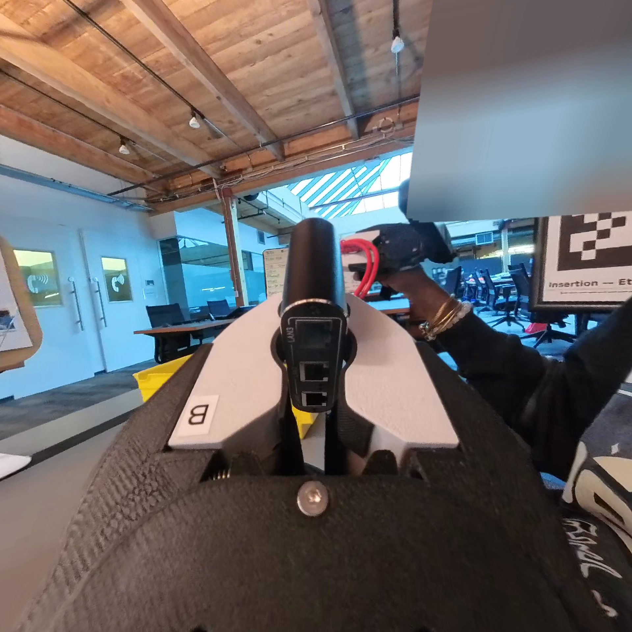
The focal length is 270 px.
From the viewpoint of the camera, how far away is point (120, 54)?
261.1 centimetres

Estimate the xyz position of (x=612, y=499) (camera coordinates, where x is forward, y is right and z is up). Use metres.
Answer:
(0.155, 0.173, -0.107)

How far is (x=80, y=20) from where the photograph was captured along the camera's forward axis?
2269mm

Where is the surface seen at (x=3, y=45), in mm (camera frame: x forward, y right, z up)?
(2152, -2535, 2195)

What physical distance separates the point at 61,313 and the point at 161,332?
284.1 cm

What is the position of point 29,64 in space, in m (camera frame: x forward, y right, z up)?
(2.308, -2.491, 2.190)

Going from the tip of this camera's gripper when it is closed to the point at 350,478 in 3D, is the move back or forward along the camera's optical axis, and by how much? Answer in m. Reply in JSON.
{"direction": "back", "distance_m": 0.091}

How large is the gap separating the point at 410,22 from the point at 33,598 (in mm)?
4059

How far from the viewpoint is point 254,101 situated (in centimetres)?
340.4

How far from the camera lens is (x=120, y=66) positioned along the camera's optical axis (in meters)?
2.742

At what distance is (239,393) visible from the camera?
0.075 meters

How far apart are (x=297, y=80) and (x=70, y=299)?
4440mm

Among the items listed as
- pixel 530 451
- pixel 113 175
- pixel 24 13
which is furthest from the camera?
pixel 113 175

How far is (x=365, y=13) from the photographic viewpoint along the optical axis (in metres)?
2.457

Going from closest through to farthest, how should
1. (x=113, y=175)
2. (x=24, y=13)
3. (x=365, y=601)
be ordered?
(x=365, y=601)
(x=24, y=13)
(x=113, y=175)

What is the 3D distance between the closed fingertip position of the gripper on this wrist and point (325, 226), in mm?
45

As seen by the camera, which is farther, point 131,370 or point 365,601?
point 131,370

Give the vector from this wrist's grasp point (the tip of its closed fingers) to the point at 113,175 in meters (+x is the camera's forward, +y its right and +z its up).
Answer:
(4.194, -3.308, 2.282)

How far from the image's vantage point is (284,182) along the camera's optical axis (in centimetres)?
454.2

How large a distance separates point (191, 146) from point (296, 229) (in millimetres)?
5084

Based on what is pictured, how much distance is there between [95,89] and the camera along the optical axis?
2803 mm

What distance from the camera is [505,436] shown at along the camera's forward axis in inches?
2.51

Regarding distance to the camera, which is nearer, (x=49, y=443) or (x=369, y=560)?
(x=369, y=560)

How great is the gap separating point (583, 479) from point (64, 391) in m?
4.945

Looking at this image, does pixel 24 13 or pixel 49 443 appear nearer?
pixel 49 443

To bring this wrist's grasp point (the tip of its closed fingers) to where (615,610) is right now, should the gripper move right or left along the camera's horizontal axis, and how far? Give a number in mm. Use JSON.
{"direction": "right", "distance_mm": 150}
